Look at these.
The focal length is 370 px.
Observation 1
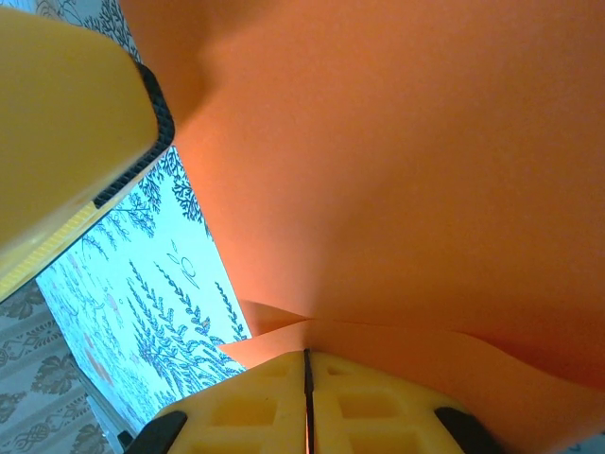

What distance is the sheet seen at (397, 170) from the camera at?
Relative to the camera, the sheet seen at (397, 170) sits at a depth of 2.2 inches.
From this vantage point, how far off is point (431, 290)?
Along the camera's viewing axis, point (431, 290) is 2.4 inches out.
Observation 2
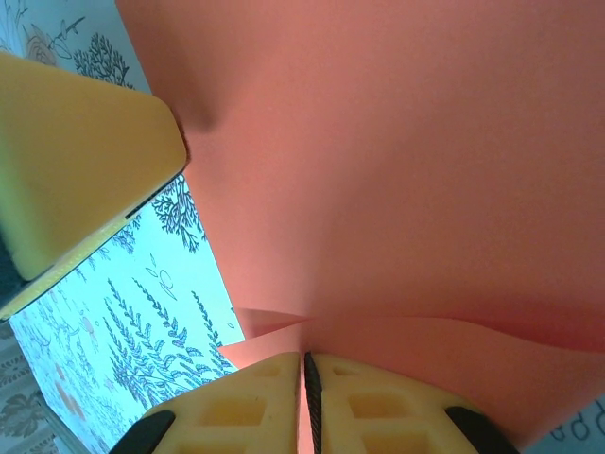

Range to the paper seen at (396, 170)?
From where the picture was taken, the paper seen at (396, 170) is about 2.4 inches away.
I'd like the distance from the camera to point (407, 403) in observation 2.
From where the picture was taken, point (407, 403) in observation 2 is about 2.6 inches away.
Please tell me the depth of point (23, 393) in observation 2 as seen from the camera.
Point (23, 393) in observation 2 has a depth from the camera of 21.2 inches.
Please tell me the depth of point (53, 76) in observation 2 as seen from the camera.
By my estimate, point (53, 76) in observation 2 is 2.2 inches from the camera.
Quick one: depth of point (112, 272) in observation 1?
Point (112, 272) in observation 1 sits 7.6 inches from the camera.
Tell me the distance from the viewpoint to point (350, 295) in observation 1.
The camera is separated from point (350, 295) in observation 1 by 2.9 inches.
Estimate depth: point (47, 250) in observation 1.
The photo places point (47, 250) in observation 1 at a depth of 2.9 inches.
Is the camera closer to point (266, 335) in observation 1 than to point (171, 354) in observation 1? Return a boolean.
true
